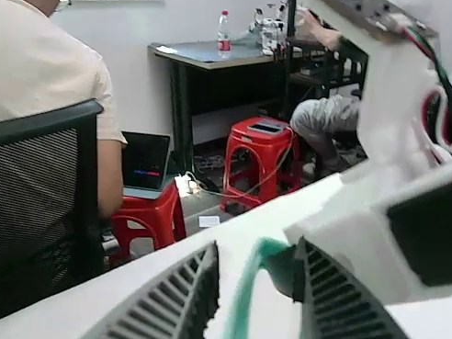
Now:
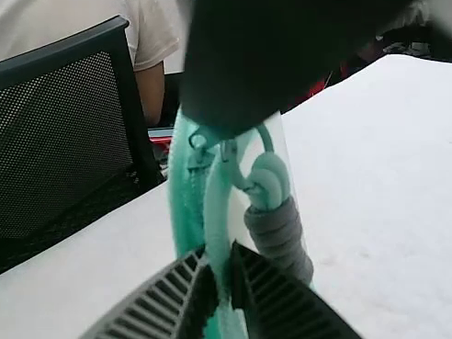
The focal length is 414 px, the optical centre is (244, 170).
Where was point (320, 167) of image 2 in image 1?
[260, 289]
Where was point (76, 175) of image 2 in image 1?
[13, 240]
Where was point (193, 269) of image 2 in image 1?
on the gripper
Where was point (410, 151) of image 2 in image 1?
hidden
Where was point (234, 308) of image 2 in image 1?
moved
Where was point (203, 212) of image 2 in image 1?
out of view
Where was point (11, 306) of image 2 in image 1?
out of view
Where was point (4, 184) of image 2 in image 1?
out of view
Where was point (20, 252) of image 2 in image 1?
out of view
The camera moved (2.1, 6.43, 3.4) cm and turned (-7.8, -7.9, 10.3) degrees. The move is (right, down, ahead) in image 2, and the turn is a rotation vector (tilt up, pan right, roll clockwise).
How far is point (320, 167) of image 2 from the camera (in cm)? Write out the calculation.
Match in image 1: (260, 289)
Lens distortion: small
Corrected for the turn = (260, 289) rotated by (7.8, 7.9, -10.3) degrees = (332, 222)
Disparity in y = 222 - 167 = 55 px
Pixels from centre = 222 - 170 = 52 px
Depth = (focal length · move down - pixels from centre · move ahead) / disparity = (414 · 6.43 - 52 · 3.4) / 55 = (2662.02 - 176.8) / 55 = 2485.22 / 55 = 45.2 cm
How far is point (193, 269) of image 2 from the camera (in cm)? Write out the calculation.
Match in image 1: it moves with the camera, so can't triangulate
Depth by eye ≈ 12.3 cm
